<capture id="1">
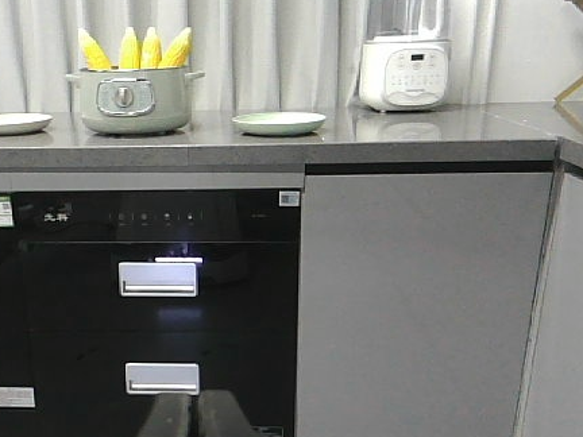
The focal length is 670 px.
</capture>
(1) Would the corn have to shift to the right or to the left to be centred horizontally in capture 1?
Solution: Right
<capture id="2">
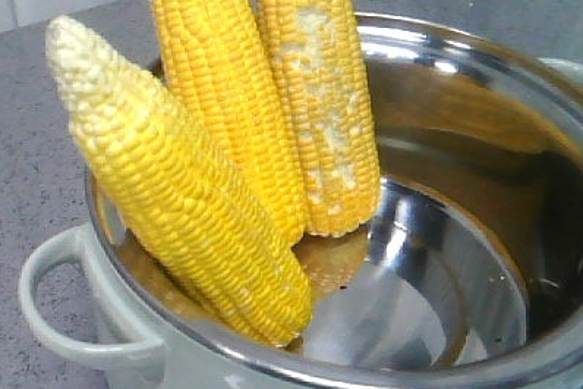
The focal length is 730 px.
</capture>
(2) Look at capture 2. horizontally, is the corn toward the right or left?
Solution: Left
